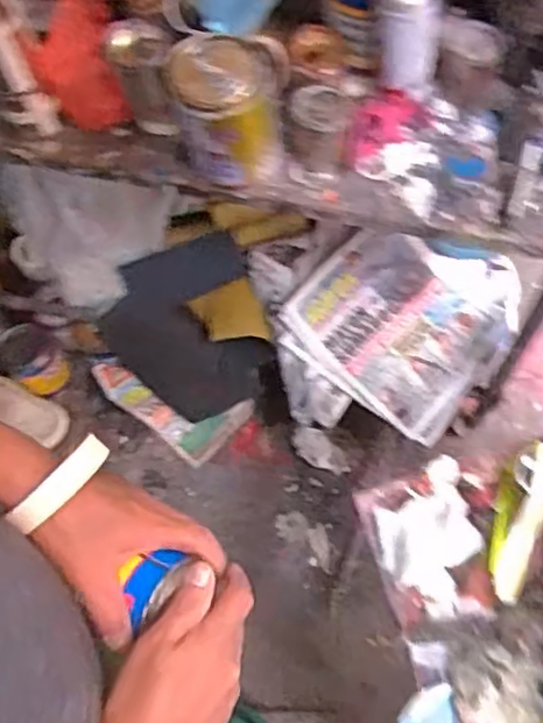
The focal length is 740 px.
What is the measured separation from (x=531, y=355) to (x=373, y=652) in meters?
0.66

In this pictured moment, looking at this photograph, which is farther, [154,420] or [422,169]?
[154,420]

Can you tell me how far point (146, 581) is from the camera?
20.85 inches

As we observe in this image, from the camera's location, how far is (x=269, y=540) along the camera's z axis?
4.788ft

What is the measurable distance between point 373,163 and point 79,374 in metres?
0.88

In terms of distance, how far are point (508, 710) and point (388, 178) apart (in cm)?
58.9

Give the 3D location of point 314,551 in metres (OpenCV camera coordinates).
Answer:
(0.088, 0.370, 1.439)

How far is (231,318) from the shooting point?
4.399 feet

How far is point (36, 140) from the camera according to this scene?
0.93 meters

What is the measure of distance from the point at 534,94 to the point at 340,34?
243 mm

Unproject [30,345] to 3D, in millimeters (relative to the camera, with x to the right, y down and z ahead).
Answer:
(-474, -32, 1541)

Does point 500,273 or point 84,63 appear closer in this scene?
point 84,63

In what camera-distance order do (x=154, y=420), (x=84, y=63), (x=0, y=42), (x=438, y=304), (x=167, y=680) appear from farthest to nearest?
1. (x=154, y=420)
2. (x=438, y=304)
3. (x=84, y=63)
4. (x=0, y=42)
5. (x=167, y=680)

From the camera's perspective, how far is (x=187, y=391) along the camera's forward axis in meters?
1.47

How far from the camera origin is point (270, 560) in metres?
1.44

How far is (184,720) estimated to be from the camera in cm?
46.0

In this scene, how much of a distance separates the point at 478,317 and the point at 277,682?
29.54 inches

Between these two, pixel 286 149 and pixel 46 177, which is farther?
pixel 46 177

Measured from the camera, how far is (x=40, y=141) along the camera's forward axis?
3.034 ft

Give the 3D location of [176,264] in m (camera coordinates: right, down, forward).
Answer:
(-0.172, -0.182, 1.422)

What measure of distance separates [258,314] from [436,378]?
13.24 inches

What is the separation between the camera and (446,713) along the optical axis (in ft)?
2.21

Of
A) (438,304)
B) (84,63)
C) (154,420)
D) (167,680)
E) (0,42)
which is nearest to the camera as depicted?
(167,680)
